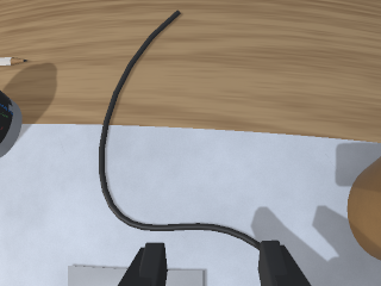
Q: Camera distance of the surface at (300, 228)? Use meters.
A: The camera is 0.212 meters from the surface at (300, 228).
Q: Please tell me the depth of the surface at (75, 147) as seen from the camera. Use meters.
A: That's 0.255 meters.
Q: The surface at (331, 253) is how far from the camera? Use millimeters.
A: About 203 millimeters from the camera.
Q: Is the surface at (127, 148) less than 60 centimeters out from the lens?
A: yes
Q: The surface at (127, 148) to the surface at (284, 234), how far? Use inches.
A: I'd say 5.1 inches.
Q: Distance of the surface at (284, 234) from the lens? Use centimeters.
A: Roughly 21.2 centimeters.
